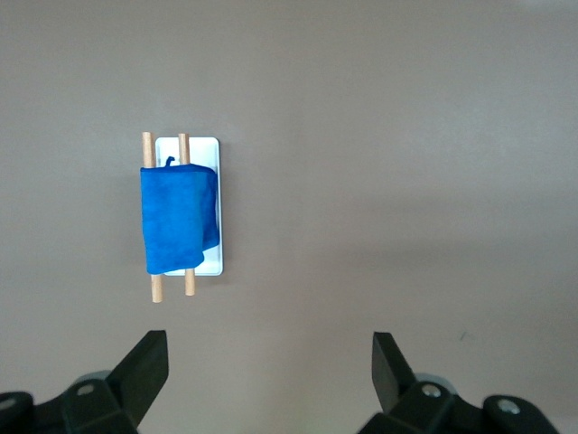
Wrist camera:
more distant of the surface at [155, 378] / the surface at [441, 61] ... the surface at [441, 61]
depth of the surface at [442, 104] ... 591 mm
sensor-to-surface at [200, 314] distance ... 640 mm
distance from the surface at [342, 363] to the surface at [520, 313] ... 344 mm
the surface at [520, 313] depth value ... 647 mm
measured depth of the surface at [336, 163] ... 603 mm
